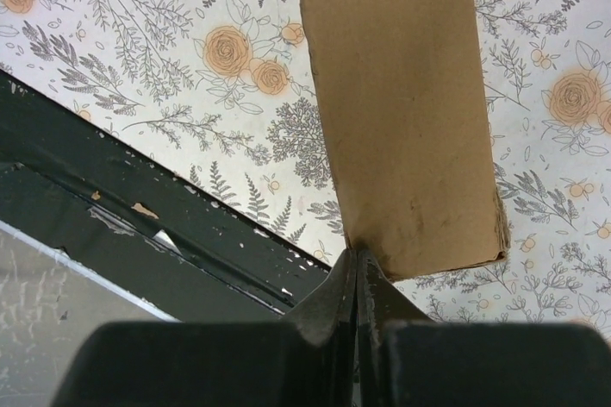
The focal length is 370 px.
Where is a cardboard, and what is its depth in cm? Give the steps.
Location: (395, 55)
Edge pixels: (326, 143), (487, 119)
Size in the image = √((487 − 326)² + (143 − 119)²) = 163 px
Physical size ≈ 6.1 cm
Distance from the camera = focal length × physical size / size in the image = 370 × 6.1 / 163 = 13.8 cm
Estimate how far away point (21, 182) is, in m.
0.329
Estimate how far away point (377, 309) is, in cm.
8.5
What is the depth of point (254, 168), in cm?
32.5
